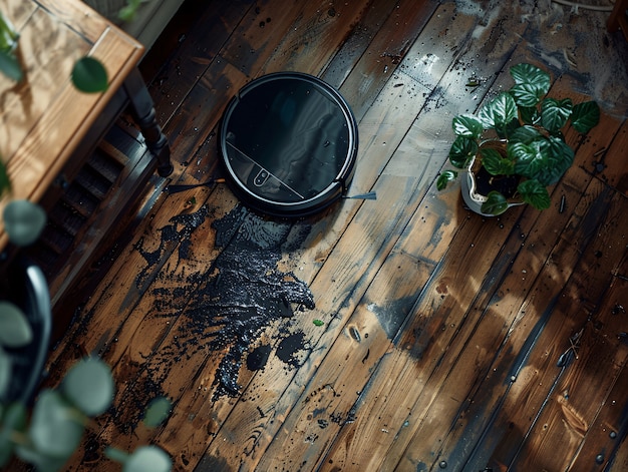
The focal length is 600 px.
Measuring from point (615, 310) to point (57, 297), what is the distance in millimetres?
1685

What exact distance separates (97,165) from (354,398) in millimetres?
1016

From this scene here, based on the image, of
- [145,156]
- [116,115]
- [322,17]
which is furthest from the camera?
[322,17]

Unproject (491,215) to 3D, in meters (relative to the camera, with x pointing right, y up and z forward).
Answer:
(0.57, 0.06, 1.93)

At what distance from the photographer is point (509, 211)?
194 cm

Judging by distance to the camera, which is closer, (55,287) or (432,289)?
(55,287)

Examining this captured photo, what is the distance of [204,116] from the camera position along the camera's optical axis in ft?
6.39

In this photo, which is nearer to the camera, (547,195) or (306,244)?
(547,195)

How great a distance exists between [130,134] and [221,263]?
480mm

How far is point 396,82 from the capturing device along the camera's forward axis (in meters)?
1.99

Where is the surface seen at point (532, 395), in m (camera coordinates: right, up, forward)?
(0.68, -0.50, 1.88)

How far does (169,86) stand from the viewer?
1949mm

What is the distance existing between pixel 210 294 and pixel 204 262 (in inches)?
4.0

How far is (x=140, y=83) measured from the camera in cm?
135

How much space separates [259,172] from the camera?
1873mm

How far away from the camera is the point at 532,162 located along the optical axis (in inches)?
58.5

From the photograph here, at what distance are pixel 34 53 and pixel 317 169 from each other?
88cm

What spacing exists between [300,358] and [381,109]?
2.78 ft

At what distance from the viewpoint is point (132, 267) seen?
1874mm

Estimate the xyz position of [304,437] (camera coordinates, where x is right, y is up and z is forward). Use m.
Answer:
(-0.03, -0.62, 1.83)

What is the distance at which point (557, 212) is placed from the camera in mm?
1950

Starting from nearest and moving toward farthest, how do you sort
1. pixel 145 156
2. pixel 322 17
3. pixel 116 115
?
pixel 116 115, pixel 145 156, pixel 322 17
